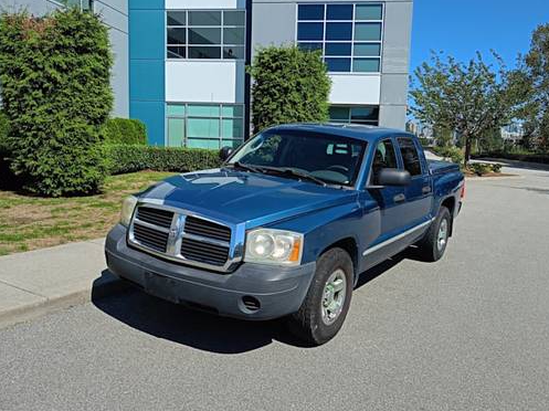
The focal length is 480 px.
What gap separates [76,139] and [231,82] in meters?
13.9

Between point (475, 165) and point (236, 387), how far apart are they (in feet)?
79.9

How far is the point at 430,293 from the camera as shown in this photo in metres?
5.53

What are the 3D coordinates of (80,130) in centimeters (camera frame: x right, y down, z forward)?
(-390, -150, 987)

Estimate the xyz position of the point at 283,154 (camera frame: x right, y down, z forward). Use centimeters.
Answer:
(10, -54, 511)

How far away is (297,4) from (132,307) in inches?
768

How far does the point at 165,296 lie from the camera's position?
3.74 meters

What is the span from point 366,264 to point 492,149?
59.9 m

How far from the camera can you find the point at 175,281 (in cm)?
365

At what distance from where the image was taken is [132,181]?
44.6 ft

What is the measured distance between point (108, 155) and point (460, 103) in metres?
20.4

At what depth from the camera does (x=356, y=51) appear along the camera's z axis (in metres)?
21.3

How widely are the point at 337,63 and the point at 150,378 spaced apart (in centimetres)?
2011

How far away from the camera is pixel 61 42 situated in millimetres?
9506

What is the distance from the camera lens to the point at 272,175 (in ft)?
15.5

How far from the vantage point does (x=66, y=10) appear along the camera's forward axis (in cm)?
991

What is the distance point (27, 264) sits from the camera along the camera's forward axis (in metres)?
5.48

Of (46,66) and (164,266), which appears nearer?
(164,266)

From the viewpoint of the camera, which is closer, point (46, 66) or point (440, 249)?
point (440, 249)

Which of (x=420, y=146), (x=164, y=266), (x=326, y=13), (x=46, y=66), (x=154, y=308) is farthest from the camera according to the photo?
(x=326, y=13)

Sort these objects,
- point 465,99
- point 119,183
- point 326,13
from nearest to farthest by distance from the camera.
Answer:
point 119,183 → point 326,13 → point 465,99

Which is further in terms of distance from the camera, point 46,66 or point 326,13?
point 326,13

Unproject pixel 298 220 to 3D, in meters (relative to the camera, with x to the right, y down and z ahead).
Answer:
(0.19, 0.11, 3.70)
